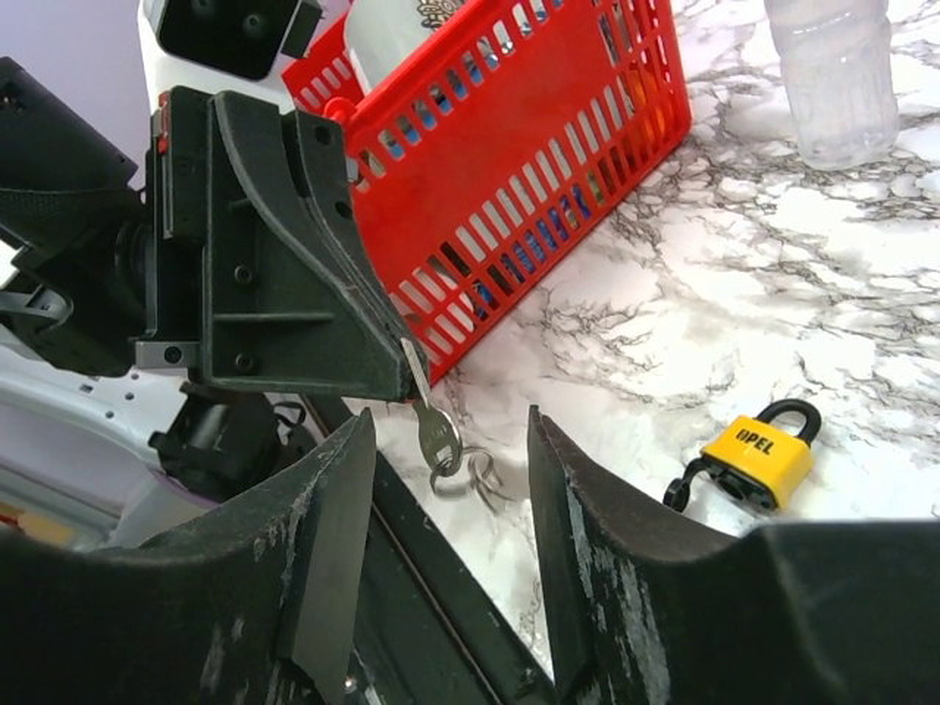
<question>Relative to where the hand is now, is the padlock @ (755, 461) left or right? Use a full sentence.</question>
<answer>In this image, the padlock @ (755, 461) sits on the gripper's right.</answer>
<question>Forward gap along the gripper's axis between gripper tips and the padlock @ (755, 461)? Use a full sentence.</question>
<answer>In the pointing direction, the distance still to close between the jaws and the padlock @ (755, 461) is 71 millimeters.</answer>
